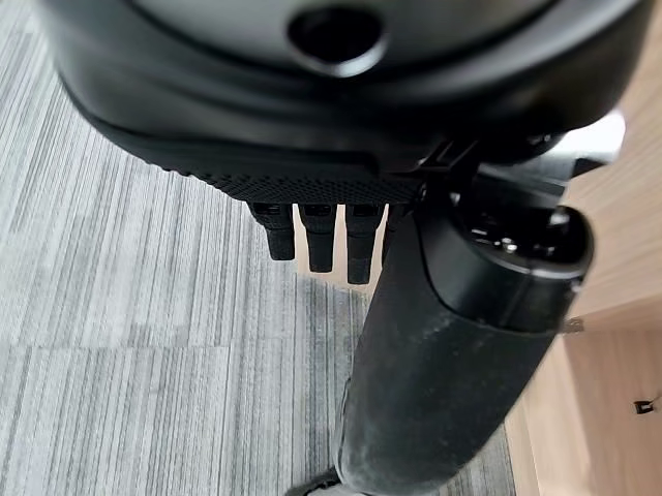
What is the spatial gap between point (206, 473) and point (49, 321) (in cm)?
38.3

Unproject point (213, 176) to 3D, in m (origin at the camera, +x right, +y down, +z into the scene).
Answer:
(-0.029, -0.018, 0.069)

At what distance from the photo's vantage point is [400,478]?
0.08 m

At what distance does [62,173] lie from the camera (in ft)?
2.14

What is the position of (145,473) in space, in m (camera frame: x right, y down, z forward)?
(-0.319, 0.341, 0.498)

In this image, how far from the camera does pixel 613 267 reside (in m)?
0.32

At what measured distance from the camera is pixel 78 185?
2.122ft

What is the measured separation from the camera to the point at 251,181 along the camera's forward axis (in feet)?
0.23

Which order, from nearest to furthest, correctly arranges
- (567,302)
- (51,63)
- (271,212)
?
1. (567,302)
2. (271,212)
3. (51,63)

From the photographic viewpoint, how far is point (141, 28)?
0.137ft

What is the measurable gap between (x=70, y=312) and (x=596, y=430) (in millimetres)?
964

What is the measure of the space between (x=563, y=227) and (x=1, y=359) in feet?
2.59

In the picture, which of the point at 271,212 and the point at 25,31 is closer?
the point at 271,212

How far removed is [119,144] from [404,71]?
55 millimetres

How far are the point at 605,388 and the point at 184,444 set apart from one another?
756 mm

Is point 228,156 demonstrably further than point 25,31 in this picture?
No

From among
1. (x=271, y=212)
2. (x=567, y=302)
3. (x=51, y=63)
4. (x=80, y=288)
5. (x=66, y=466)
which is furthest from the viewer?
(x=51, y=63)

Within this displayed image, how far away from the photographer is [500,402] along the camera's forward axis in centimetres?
6.7

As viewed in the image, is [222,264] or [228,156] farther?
[222,264]

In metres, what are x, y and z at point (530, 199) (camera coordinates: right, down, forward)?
(0.036, -0.012, 0.061)

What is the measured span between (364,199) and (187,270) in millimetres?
621

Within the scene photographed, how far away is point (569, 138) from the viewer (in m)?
0.06

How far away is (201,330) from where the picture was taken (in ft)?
1.91
